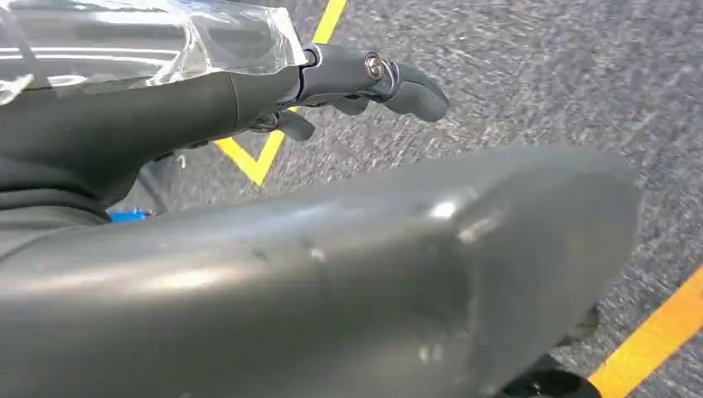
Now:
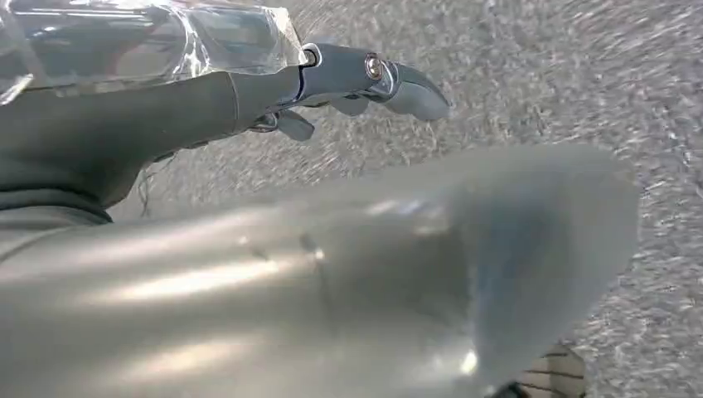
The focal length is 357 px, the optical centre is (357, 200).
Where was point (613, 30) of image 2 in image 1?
out of view
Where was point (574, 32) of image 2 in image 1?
out of view
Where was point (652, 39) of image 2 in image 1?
out of view
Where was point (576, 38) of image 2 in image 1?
out of view
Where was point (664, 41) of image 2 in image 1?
out of view
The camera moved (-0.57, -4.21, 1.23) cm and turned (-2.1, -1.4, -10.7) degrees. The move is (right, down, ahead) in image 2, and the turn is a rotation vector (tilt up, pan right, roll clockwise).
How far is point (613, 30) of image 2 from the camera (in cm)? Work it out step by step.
In image 1: out of view, so can't triangulate
Estimated depth ≈ 31.5 cm
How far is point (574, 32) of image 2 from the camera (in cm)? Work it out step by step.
In image 1: out of view, so can't triangulate
Estimated depth ≈ 33.2 cm
